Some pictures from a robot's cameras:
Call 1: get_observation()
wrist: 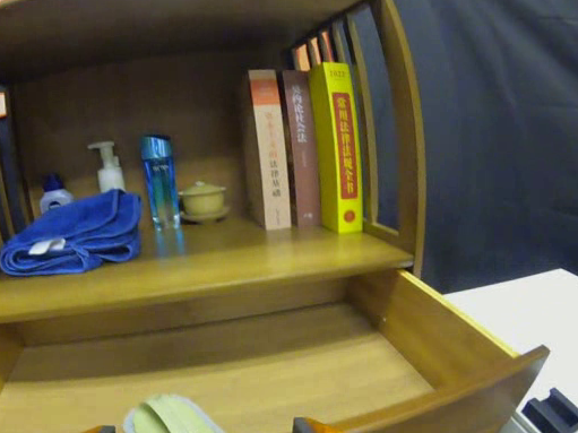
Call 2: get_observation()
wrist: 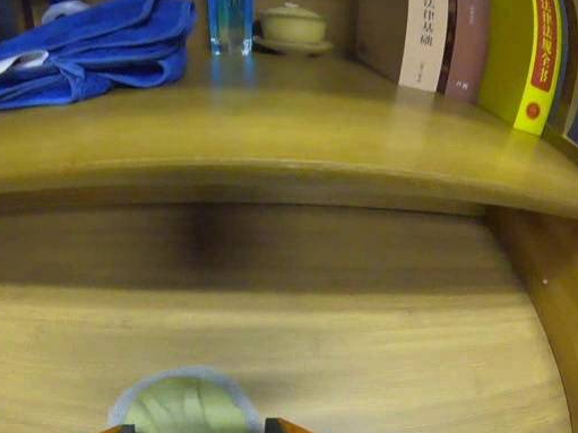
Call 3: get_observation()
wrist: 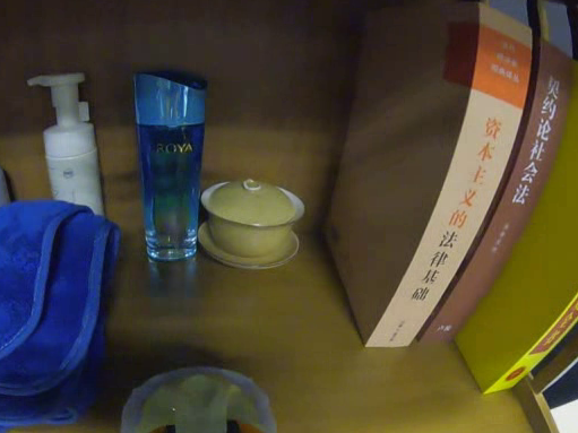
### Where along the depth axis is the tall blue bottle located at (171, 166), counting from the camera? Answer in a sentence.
I'd estimate 27.9 cm.

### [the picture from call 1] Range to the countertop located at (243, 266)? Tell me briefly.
Maybe 42.7 cm.

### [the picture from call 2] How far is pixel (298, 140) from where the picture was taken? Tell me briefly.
About 18.2 cm.

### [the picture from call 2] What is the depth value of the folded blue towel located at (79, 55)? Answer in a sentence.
The folded blue towel located at (79, 55) sits about 20.7 cm away.

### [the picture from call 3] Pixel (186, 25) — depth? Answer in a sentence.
It's roughly 27.9 cm from the lens.

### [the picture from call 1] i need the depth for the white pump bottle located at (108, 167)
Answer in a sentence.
The camera is 62.0 cm from the white pump bottle located at (108, 167).

